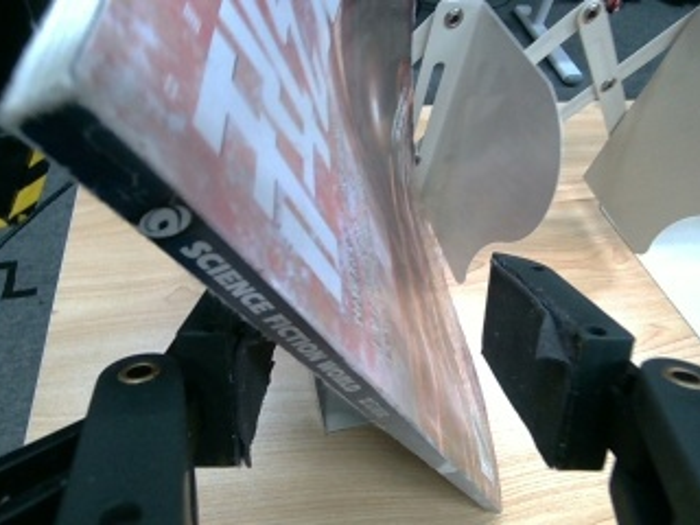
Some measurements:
### what depth is the spot at pixel (672, 340) at
31.0 centimeters

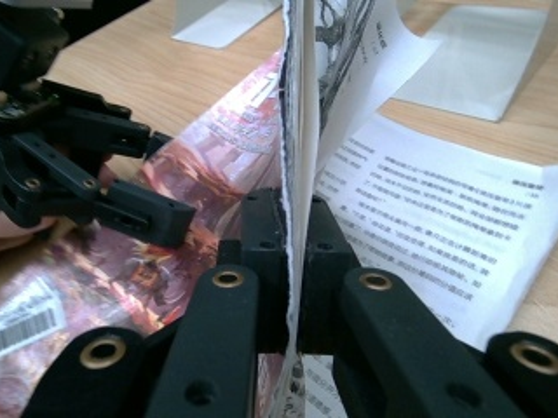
### what depth is the spot at pixel (421, 93) at
25.5 centimeters

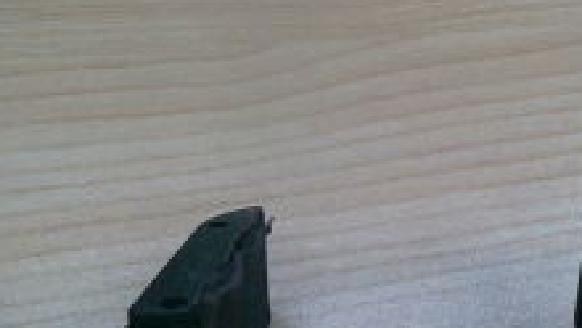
### what depth is the spot at pixel (186, 165) at
13.3 centimeters

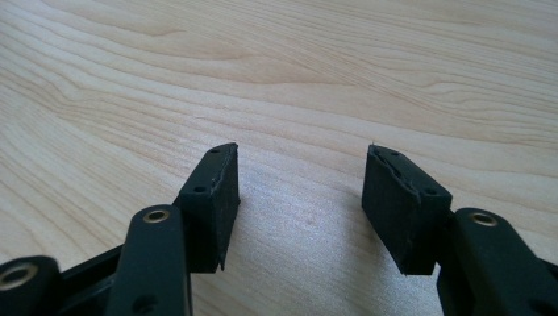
### what depth is the spot at pixel (309, 228) at
10.3 centimeters

